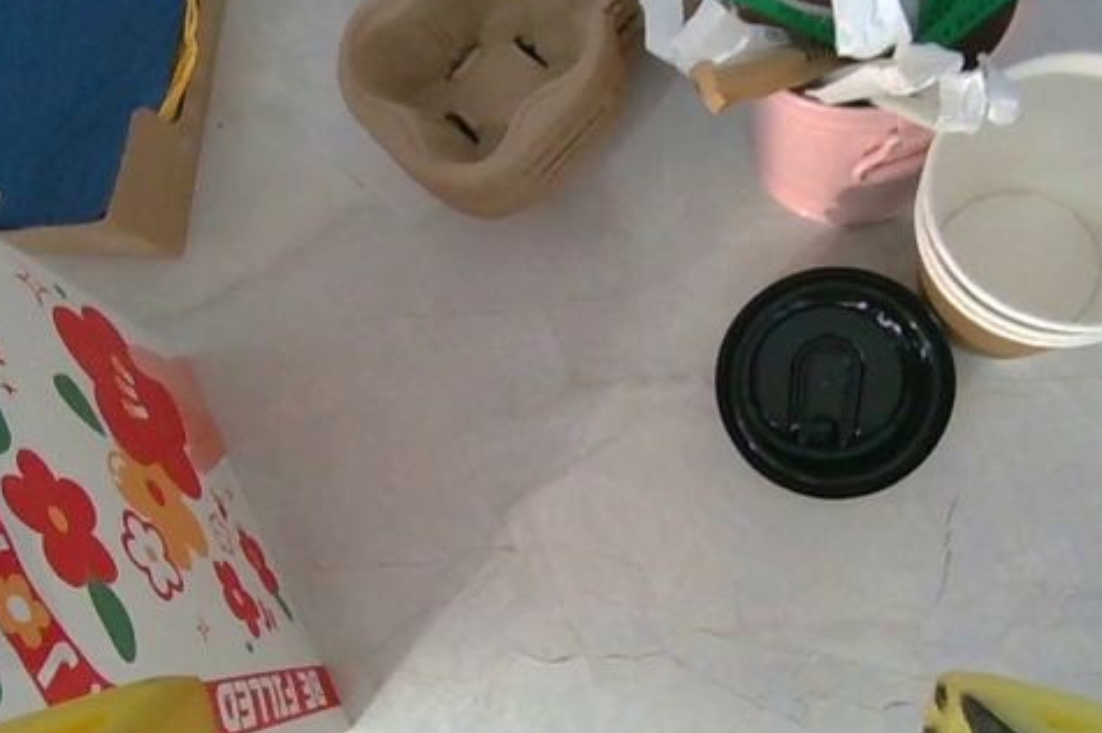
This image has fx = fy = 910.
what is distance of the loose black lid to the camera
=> roughly 14.5 in
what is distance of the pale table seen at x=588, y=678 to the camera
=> roughly 15.7 in
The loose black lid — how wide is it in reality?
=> roughly 3.6 in
